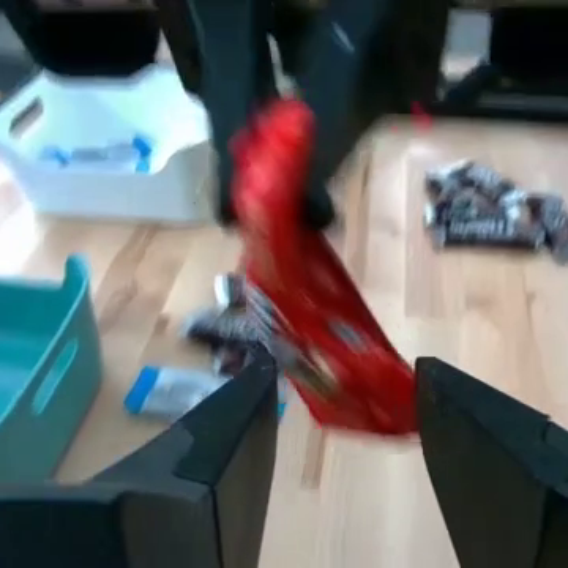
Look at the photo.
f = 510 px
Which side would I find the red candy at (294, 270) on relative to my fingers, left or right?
left
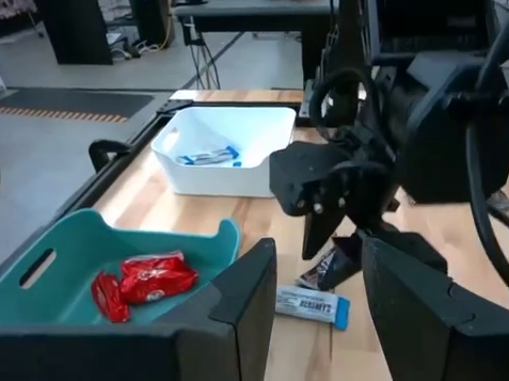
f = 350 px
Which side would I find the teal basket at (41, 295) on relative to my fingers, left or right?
left
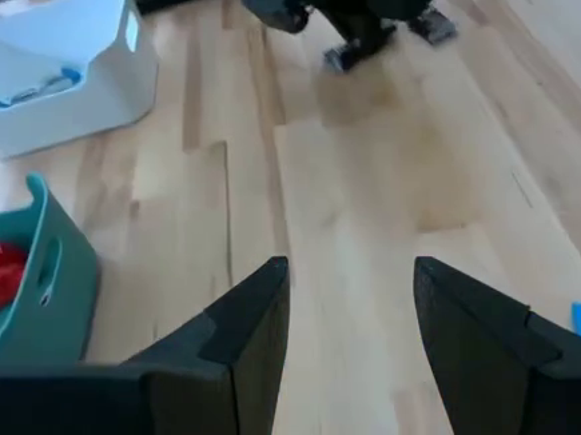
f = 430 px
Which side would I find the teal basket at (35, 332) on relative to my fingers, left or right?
left
